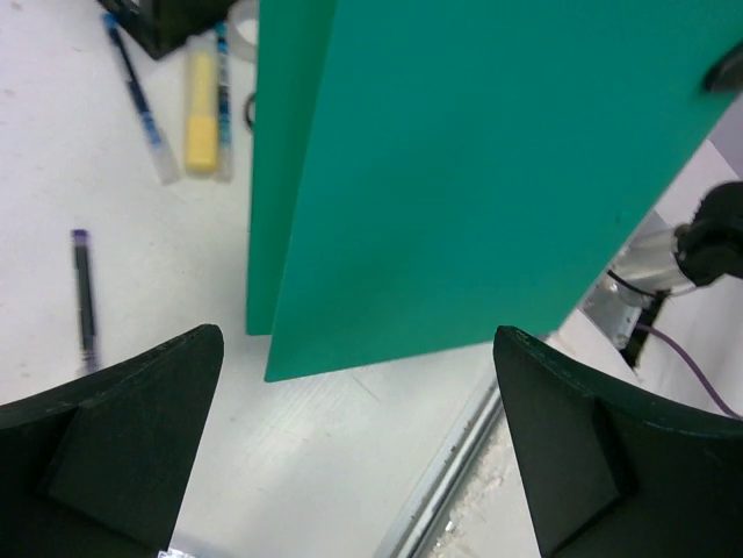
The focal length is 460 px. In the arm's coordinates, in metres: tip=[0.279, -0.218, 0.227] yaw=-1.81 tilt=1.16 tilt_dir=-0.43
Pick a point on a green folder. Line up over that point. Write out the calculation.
Green folder: pixel (460, 159)
Spot straight below the gripper: (288, 358)
Error right in the image ≈ 0.048 m
Error up in the image ≈ 0.077 m
Image right, in the arm's axes = (cos(yaw), sin(yaw)) = (cos(-1.81), sin(-1.81)) = (-0.237, -0.972)
Image up, in the arm's axes = (-sin(yaw), cos(yaw)) = (0.972, -0.237)
Move = error right · image right + error up · image up = 0.048 · (-0.237, -0.972) + 0.077 · (0.972, -0.237) = (0.063, -0.065) m
Target = tip + move = (0.279, -0.218) + (0.063, -0.065) = (0.342, -0.283) m
Length of the move = √(0.063² + (-0.065)²) = 0.091 m
Lined up before the move (within 0.02 m)? 0.091 ≥ 0.02, so no
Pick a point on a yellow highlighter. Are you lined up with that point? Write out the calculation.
Yellow highlighter: pixel (202, 124)
Spot straight below the gripper: (288, 358)
Error right in the image ≈ -0.052 m
Error up in the image ≈ 0.189 m
Image right, in the arm's axes = (cos(yaw), sin(yaw)) = (cos(-1.81), sin(-1.81)) = (-0.237, -0.972)
Image up, in the arm's axes = (-sin(yaw), cos(yaw)) = (0.972, -0.237)
Move = error right · image right + error up · image up = -0.052 · (-0.237, -0.972) + 0.189 · (0.972, -0.237) = (0.196, 0.006) m
Target = tip + move = (0.279, -0.218) + (0.196, 0.006) = (0.475, -0.212) m
Length of the move = √(0.196² + 0.006²) = 0.196 m
Lined up (within 0.02 m)? 0.196 ≥ 0.02, so no
